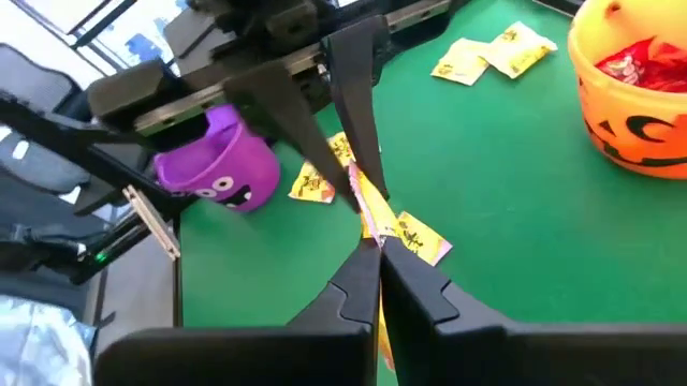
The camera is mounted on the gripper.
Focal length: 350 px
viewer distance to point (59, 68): 104.2 inches
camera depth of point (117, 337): 74.3 inches
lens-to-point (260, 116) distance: 6.6 inches
